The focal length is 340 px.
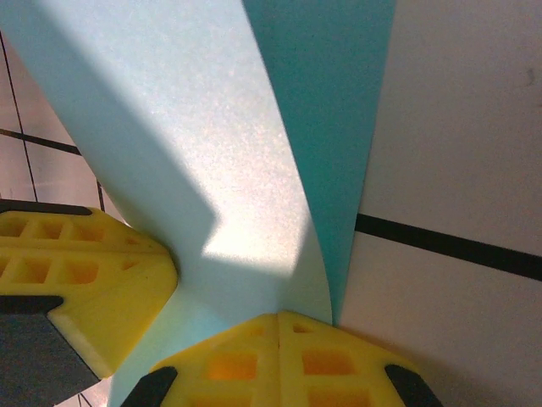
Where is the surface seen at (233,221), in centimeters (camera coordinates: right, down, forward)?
(-1.0, 0.4, 9.3)

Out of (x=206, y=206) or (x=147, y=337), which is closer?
(x=206, y=206)

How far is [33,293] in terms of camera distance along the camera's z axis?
3.53 inches

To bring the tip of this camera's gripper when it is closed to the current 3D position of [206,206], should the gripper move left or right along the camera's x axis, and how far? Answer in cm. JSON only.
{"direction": "left", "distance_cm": 2.1}

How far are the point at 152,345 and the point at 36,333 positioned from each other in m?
0.072

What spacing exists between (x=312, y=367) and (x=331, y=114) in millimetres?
53

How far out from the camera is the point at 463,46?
0.052m

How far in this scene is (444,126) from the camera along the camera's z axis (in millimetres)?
56

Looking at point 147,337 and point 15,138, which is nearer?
point 147,337

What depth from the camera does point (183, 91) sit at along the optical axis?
0.293 ft

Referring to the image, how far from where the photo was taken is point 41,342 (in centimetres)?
9.0

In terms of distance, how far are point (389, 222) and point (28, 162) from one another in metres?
0.233

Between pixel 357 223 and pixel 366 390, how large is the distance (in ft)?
0.103

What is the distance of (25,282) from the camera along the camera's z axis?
0.095 meters

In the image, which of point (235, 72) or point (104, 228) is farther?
point (104, 228)

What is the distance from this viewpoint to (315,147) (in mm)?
71

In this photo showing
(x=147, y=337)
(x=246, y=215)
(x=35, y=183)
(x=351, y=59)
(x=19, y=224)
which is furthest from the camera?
(x=35, y=183)

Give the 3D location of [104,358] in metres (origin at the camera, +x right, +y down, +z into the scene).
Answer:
(-0.051, 0.046, 0.101)

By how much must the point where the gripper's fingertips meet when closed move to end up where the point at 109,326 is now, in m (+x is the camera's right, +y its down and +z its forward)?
(-0.051, 0.002, 0.007)

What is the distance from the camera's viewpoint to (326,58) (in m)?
0.064

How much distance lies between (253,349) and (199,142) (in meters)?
0.054

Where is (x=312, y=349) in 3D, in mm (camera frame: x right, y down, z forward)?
(9, 30, 70)

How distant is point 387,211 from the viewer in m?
0.066

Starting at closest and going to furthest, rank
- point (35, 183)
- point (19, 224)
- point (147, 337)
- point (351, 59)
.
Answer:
point (351, 59) < point (19, 224) < point (147, 337) < point (35, 183)

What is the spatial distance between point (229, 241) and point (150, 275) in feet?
0.110

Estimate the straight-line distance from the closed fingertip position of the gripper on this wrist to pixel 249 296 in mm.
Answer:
13

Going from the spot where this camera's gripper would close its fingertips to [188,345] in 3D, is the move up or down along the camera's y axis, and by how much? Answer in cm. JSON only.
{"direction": "down", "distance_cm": 1.9}
